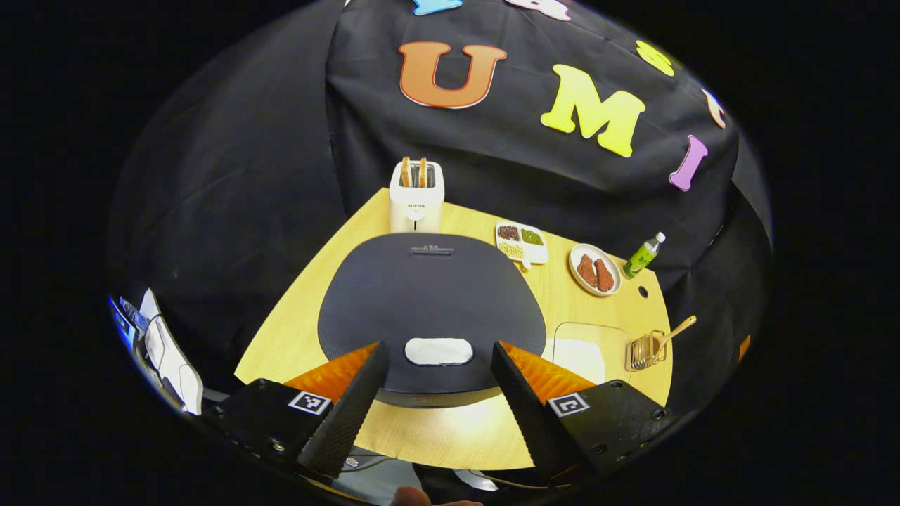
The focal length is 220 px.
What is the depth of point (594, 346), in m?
0.37
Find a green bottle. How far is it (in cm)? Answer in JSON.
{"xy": [633, 268], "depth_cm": 50.1}
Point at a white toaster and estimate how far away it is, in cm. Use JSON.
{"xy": [417, 202], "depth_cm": 40.7}
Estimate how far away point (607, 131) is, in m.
0.44
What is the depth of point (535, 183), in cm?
63.5
